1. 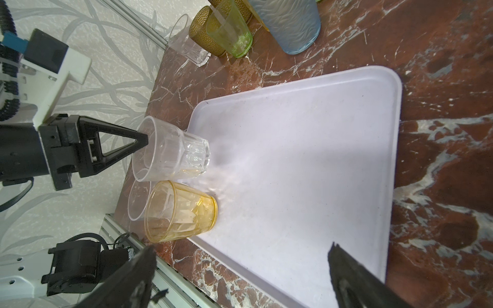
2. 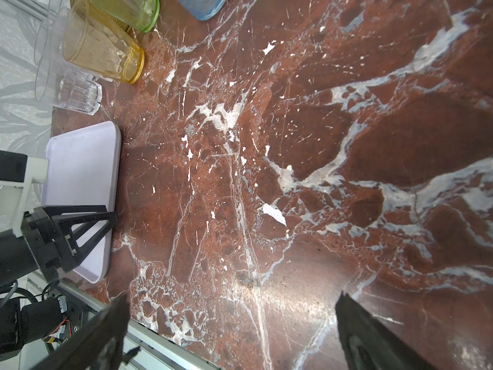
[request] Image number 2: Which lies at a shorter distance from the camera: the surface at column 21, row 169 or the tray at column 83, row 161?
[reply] surface at column 21, row 169
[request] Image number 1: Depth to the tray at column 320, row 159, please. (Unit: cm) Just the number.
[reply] 22.0
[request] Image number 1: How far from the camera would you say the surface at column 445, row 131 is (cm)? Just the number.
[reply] 15.9
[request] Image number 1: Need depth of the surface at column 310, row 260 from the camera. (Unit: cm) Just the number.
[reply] 19.6
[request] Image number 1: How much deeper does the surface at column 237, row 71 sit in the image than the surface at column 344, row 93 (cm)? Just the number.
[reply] 16.3
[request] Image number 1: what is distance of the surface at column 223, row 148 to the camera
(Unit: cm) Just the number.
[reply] 34.1
